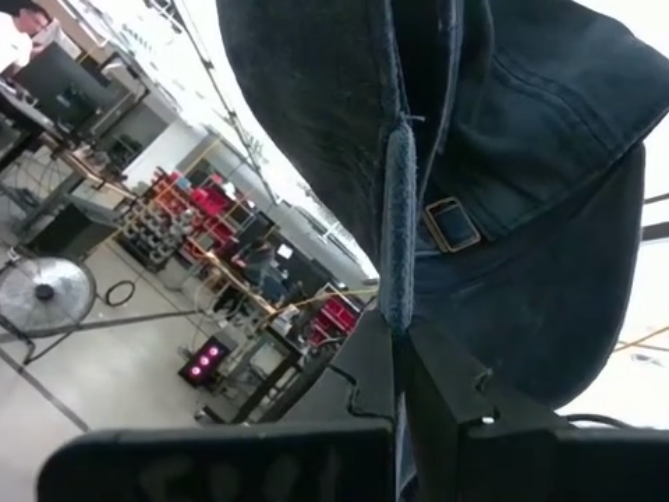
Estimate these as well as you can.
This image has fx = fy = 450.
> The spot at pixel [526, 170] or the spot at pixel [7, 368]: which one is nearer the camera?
The spot at pixel [526, 170]
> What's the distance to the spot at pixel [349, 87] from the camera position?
0.11 m
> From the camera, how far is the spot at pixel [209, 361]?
3.98 m
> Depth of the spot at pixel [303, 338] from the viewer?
3.63 m
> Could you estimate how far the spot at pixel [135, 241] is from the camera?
4.98 m
